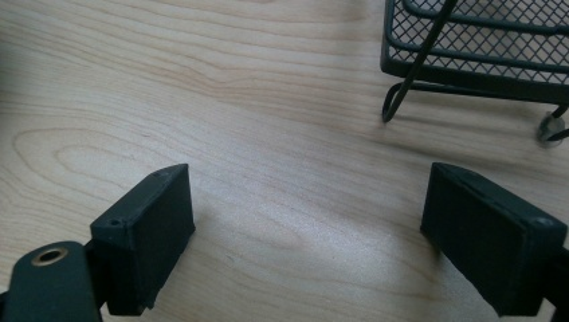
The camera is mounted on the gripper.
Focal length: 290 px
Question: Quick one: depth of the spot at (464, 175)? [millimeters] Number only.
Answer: 76

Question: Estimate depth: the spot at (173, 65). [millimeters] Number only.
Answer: 139

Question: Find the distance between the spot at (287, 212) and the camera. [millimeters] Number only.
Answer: 103

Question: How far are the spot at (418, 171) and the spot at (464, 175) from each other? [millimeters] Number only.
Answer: 33

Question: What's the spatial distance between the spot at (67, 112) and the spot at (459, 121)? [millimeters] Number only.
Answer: 168

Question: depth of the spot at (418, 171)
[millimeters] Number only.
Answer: 110

